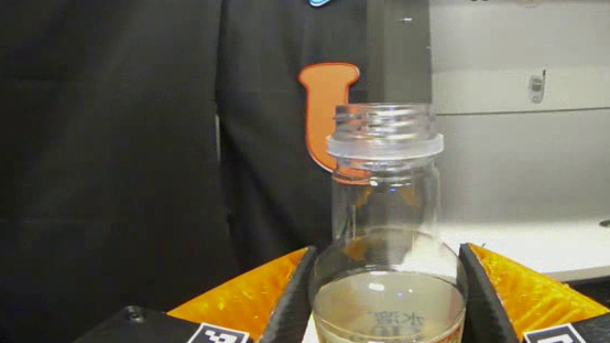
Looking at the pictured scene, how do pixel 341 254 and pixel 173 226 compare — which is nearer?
pixel 341 254

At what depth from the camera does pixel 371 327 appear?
105 millimetres

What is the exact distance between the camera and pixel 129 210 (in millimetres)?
629

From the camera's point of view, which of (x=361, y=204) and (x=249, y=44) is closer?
(x=361, y=204)

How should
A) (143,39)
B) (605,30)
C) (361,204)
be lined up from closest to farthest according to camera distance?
(361,204)
(605,30)
(143,39)

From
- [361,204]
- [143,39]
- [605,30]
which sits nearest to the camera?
[361,204]

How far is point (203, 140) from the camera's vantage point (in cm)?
71.1

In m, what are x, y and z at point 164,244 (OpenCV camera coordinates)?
(-0.295, 0.181, 0.682)

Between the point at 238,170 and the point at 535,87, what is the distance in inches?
21.74

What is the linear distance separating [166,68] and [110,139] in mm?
190

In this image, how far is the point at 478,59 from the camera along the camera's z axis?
0.311 metres

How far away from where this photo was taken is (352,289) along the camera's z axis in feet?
0.367

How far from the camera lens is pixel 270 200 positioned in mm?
666

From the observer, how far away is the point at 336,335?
11.1cm

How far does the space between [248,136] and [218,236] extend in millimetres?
270

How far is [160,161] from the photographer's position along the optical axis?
2.156 ft

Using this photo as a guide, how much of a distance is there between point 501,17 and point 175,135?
609 mm

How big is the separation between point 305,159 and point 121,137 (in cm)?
35.1

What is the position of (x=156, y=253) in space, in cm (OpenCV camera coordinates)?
(-31.2, 20.2, 67.4)

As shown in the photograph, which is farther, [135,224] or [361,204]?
[135,224]

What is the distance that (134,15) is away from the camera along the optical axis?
567 mm

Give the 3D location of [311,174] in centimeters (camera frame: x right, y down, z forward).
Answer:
(1.0, 0.7, 62.1)

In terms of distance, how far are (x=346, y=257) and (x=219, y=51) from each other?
0.662 meters
